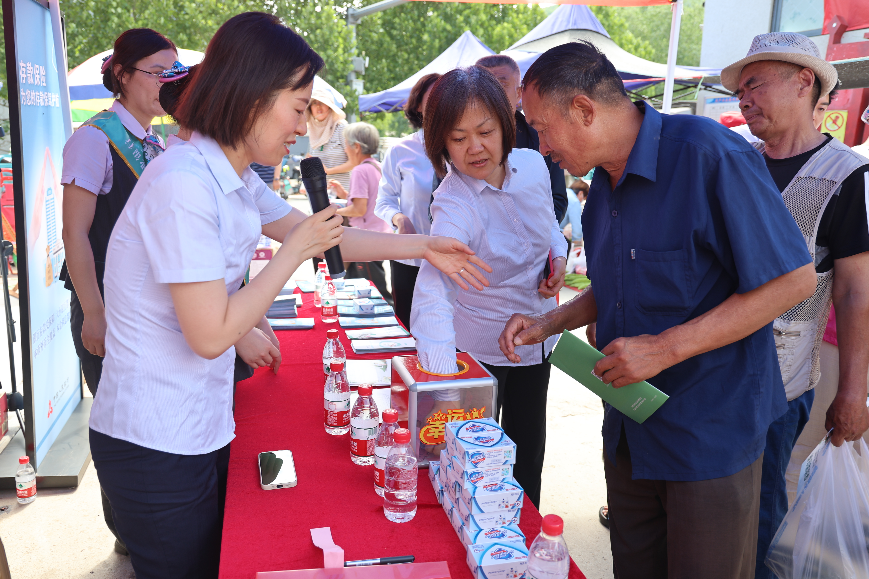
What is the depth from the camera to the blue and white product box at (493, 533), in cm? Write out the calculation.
Edges: (462, 535), (523, 534)
True size across the view ≈ 12.2 cm
Size in the image = √((523 − 462)² + (535 − 534)²) = 61 px
Focal length ≈ 590 px
Distance = focal length × true size / size in the image = 590 × 12.2 / 61 = 118.0 cm
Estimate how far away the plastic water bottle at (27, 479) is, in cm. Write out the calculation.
Edges: (24, 455), (27, 503)
True size across the view ≈ 23.4 cm
Size in the image = √((27 − 24)² + (503 − 455)²) = 48 px
Distance = focal length × true size / size in the image = 590 × 23.4 / 48 = 287.6 cm
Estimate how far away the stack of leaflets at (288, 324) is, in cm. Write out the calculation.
Edges: (269, 324), (314, 323)
True size across the view ≈ 21.6 cm
Size in the image = √((314 − 269)² + (324 − 323)²) = 45 px
Distance = focal length × true size / size in the image = 590 × 21.6 / 45 = 283.2 cm
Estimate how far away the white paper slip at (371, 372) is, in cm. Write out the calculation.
Edges: (346, 373), (391, 372)
True size across the view ≈ 16.6 cm
Size in the image = √((391 − 346)² + (373 − 372)²) = 45 px
Distance = focal length × true size / size in the image = 590 × 16.6 / 45 = 217.6 cm
